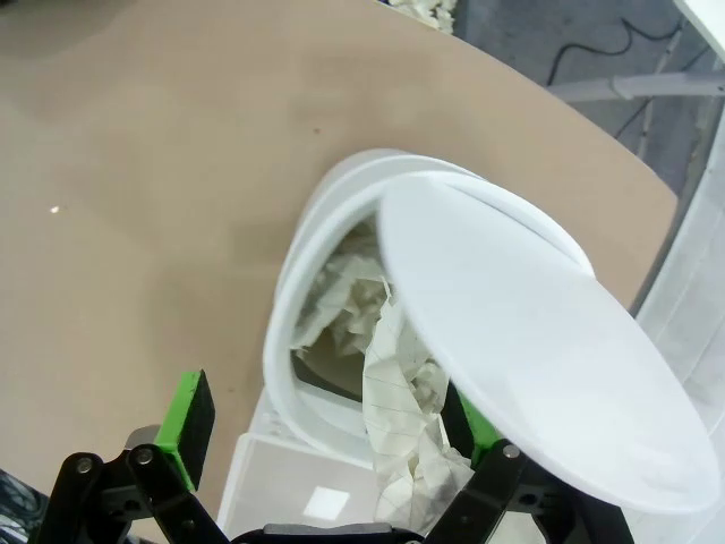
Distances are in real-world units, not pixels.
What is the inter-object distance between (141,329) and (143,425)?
0.339ft

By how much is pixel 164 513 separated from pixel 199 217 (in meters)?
0.222

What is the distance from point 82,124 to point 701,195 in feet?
5.614

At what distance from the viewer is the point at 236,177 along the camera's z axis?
0.256 m

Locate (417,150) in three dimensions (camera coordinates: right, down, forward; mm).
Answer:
(36, -86, 260)

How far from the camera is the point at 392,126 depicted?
25.3 cm

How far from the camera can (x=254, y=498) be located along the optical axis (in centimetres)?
36.1

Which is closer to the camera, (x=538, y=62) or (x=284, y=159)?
(x=284, y=159)

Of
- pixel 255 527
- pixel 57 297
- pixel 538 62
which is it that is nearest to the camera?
pixel 57 297

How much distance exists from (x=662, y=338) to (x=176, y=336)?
146.6 centimetres

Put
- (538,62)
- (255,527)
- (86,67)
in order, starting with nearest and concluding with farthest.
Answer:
(86,67)
(255,527)
(538,62)

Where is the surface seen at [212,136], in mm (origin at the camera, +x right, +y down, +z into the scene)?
(-97, -94, 244)

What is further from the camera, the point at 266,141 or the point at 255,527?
the point at 255,527

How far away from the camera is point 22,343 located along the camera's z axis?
285mm

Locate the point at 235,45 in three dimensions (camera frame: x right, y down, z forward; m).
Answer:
(-0.081, -0.150, 0.224)

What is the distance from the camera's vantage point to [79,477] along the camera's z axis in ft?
0.251

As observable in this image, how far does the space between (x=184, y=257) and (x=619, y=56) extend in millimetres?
1422

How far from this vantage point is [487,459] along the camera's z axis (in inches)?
3.56

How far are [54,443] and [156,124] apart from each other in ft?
1.152

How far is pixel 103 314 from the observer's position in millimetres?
282

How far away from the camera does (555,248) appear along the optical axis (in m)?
0.136

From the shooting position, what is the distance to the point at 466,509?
7.6cm
